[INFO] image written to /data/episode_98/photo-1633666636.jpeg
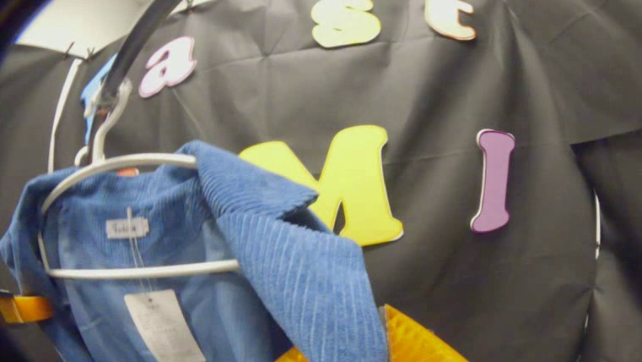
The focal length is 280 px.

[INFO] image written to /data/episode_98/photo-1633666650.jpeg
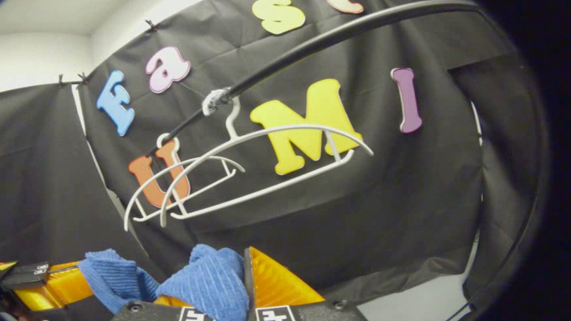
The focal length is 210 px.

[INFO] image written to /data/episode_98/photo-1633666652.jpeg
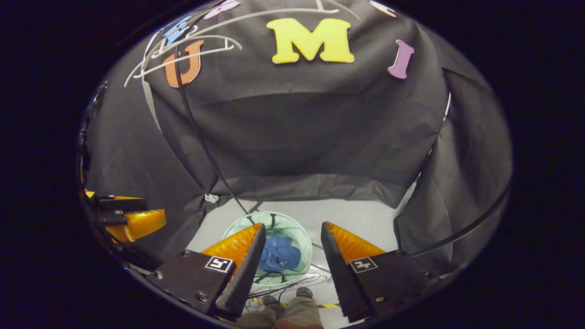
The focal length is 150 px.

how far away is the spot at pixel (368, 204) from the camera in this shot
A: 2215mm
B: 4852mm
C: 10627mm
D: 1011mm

D: 1011mm

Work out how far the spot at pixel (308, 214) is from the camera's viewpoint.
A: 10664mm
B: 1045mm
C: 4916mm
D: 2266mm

B: 1045mm

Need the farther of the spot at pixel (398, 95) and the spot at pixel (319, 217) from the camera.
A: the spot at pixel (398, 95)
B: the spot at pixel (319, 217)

B: the spot at pixel (319, 217)

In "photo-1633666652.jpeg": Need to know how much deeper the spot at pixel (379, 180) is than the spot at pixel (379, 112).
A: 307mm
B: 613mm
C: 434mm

C: 434mm

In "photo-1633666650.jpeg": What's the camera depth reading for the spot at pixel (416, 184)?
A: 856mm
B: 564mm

A: 856mm

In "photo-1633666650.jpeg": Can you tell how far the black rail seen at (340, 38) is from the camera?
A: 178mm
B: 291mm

A: 178mm

